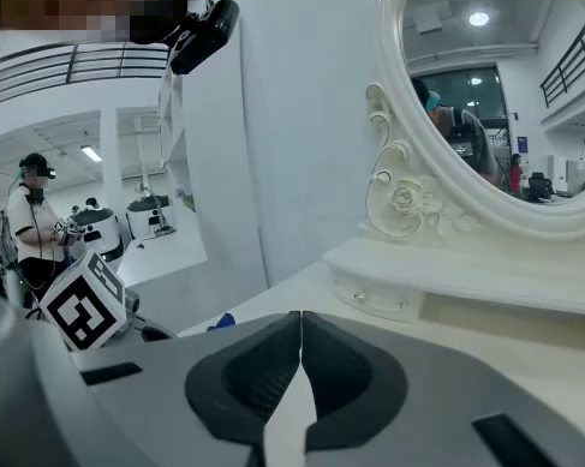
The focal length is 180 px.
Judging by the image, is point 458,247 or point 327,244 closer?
point 458,247

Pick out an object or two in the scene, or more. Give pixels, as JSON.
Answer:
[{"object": "person", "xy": [34, 222]}]

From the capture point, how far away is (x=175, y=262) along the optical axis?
68.2 centimetres

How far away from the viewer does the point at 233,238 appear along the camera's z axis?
744mm

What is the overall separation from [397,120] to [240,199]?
2.059 feet

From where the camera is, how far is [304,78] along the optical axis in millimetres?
422

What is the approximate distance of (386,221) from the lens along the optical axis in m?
0.346

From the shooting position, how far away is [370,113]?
306mm

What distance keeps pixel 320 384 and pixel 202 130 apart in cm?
78.7

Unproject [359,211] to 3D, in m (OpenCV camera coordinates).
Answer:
(0.165, -0.052, 0.425)

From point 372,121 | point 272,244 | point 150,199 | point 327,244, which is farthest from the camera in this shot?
point 150,199

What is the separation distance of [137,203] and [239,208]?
59.83 inches

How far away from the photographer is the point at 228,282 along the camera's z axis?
2.473ft

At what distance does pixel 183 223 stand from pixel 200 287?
0.703 m

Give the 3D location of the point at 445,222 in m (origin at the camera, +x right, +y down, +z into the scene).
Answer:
(0.270, -0.016, 0.262)

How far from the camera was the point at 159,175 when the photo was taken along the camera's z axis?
3.016 meters

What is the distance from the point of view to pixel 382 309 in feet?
0.880
